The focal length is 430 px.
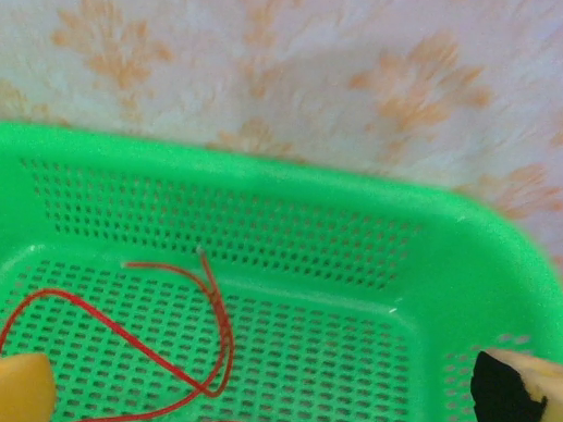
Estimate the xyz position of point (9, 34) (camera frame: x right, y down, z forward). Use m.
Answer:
(-0.133, -0.087, 0.200)

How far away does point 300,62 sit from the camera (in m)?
0.189

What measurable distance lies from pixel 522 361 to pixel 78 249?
0.293m

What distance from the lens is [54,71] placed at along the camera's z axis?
0.707 ft

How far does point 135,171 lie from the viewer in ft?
0.803

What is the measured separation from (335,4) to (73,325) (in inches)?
9.82

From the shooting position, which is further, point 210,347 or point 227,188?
point 210,347

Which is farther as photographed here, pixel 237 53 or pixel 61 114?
pixel 61 114

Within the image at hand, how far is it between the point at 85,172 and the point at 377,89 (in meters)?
0.173

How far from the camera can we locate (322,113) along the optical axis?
212 mm

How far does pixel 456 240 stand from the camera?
23.9 centimetres

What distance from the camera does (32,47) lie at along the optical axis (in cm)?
20.5

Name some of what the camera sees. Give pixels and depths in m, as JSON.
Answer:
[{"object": "green basket", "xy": [237, 176], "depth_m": 0.238}]

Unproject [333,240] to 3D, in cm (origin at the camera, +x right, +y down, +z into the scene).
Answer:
(3.2, 1.8, 26.7)

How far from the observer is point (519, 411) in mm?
79

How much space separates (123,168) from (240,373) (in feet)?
0.481

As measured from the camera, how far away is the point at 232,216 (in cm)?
26.3
